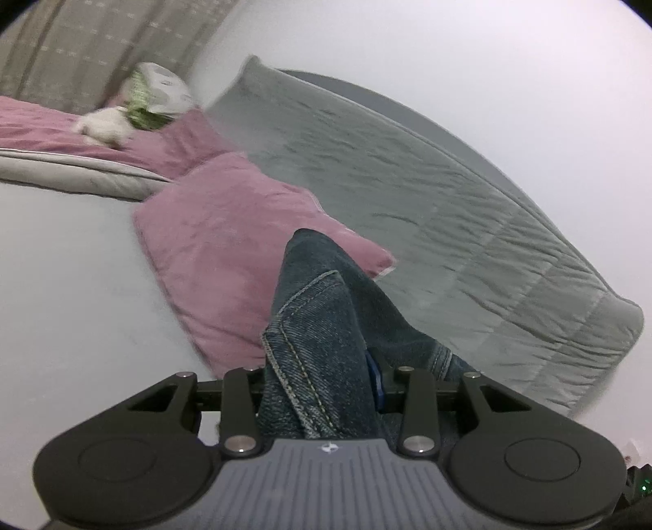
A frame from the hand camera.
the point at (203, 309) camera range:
546 mm
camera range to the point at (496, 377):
501 mm
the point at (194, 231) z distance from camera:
617 mm
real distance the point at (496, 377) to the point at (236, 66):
1903 mm
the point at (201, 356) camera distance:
557 mm
